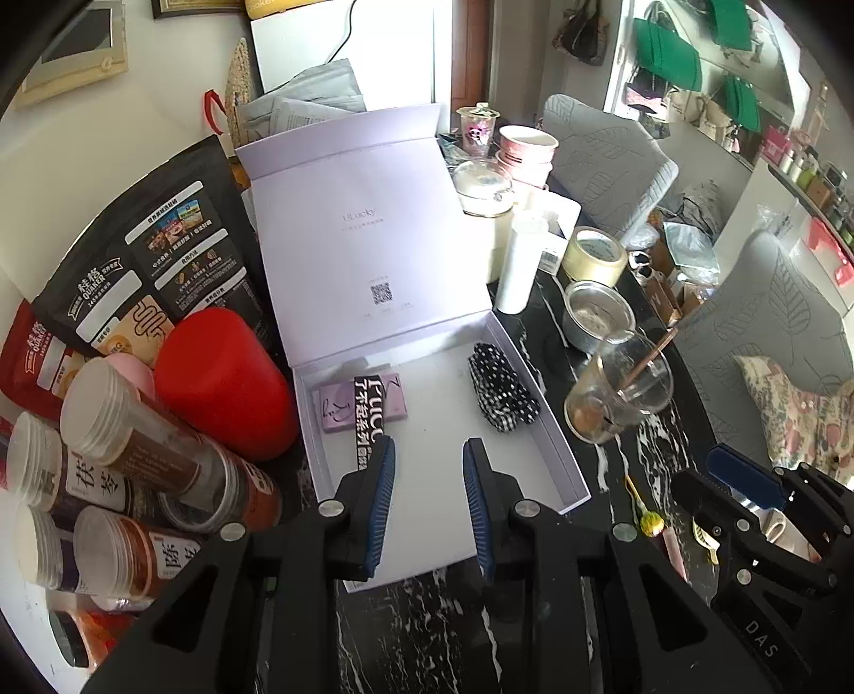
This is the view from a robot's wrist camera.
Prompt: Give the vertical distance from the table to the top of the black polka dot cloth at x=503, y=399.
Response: The top of the black polka dot cloth at x=503, y=399 is 5.2 cm above the table.

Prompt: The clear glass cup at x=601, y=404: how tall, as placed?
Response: The clear glass cup at x=601, y=404 stands 11.1 cm high.

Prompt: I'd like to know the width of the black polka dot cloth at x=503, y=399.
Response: The black polka dot cloth at x=503, y=399 is roughly 4.8 cm across.

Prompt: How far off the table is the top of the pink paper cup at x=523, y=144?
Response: The top of the pink paper cup at x=523, y=144 is 17.8 cm above the table.

